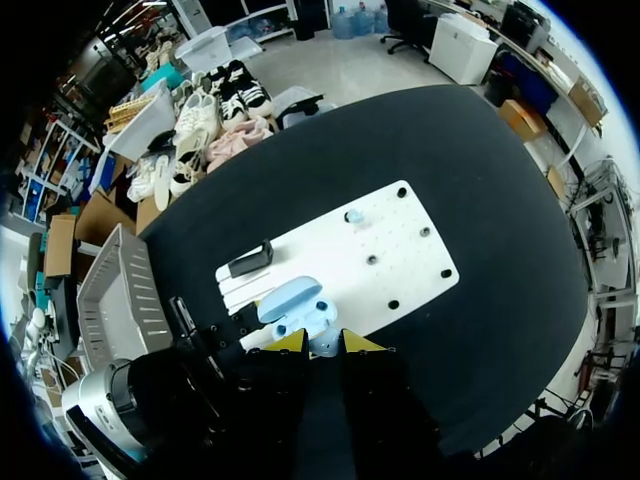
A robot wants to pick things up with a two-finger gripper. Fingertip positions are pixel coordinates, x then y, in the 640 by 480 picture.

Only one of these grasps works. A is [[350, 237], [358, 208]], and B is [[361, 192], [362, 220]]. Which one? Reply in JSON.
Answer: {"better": "A", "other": "finger_hits_object"}

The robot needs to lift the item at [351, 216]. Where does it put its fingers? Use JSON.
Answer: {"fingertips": [[339, 220], [370, 224]]}

